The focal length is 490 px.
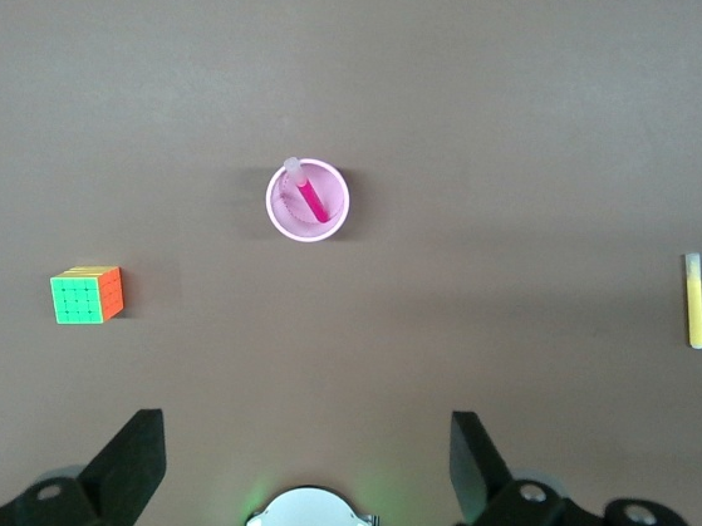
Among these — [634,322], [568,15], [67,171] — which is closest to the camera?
[568,15]

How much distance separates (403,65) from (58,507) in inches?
22.85

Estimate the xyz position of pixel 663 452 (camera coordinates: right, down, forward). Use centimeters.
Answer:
(44.3, 26.9, 69.9)

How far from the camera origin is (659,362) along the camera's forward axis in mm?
670

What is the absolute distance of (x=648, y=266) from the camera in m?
0.64

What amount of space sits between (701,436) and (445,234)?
469 mm

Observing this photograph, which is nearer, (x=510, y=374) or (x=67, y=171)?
(x=67, y=171)

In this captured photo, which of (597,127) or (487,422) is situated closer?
(597,127)

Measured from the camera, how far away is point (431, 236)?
0.63 meters

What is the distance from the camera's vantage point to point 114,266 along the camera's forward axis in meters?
0.64

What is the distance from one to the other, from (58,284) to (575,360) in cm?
68.1

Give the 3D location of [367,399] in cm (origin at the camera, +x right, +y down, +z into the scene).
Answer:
(2.2, 19.2, 68.4)

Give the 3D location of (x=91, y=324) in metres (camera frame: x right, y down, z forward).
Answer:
(-0.360, 0.085, 0.661)

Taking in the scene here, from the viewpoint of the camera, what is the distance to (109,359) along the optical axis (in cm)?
67.3

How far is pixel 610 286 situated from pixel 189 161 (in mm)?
573

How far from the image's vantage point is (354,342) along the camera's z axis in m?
0.67

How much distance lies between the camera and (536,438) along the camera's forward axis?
69.6 cm

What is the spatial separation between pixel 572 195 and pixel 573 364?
232mm

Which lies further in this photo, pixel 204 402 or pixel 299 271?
pixel 204 402

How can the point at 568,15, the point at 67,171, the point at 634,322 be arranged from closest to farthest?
the point at 568,15, the point at 67,171, the point at 634,322

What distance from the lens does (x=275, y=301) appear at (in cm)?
65.3

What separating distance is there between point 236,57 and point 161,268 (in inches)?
11.33

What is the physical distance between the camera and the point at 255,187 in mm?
619
